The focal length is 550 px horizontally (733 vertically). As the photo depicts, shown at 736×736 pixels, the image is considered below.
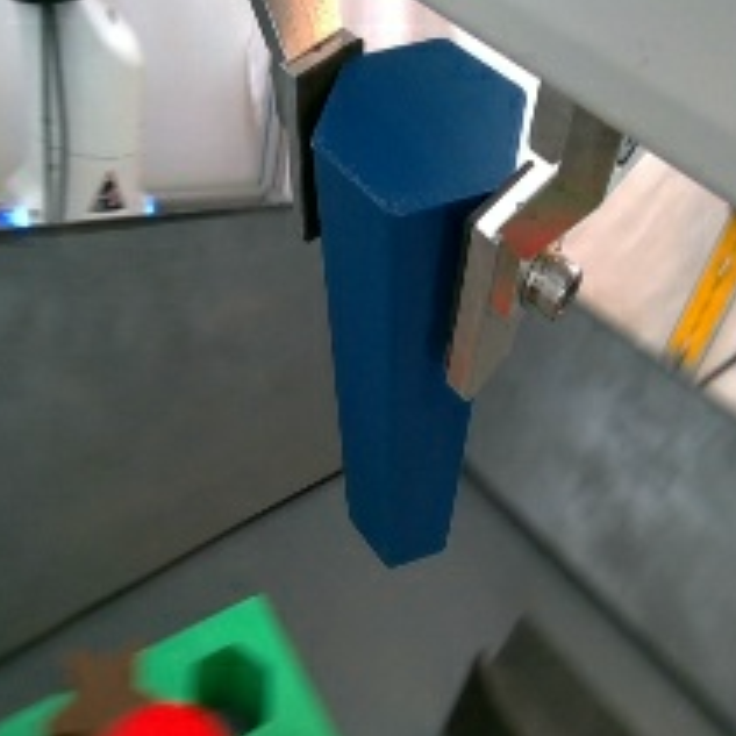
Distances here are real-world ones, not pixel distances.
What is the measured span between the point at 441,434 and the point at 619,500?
47.2cm

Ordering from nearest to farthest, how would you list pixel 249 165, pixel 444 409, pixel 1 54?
pixel 444 409
pixel 1 54
pixel 249 165

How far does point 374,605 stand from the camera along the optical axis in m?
0.473

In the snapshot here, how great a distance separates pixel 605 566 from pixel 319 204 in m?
0.519

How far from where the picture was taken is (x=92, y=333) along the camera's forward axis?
412 mm

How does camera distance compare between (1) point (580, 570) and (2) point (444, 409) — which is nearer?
(2) point (444, 409)

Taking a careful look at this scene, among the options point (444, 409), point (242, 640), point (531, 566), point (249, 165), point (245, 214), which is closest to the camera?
point (444, 409)

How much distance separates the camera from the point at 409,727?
40.5cm

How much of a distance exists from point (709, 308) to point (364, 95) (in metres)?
0.622

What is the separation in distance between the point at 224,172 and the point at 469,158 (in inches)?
41.32

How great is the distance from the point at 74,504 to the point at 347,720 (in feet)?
0.760

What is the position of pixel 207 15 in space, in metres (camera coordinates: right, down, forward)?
(-0.285, -0.470, 0.975)

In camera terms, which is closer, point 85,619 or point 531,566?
point 85,619

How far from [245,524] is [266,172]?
75.3cm

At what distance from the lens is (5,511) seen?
0.359 metres

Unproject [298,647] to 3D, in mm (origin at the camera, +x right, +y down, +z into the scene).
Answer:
(-55, 165, 424)

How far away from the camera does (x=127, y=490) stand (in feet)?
1.369

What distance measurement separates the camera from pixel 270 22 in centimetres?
12.2

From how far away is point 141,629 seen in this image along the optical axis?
1.301ft

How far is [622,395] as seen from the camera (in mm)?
604

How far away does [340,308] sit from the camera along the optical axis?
152mm

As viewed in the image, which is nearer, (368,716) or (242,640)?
(242,640)

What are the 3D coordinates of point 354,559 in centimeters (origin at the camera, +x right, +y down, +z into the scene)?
(-1.3, 13.3, 49.9)
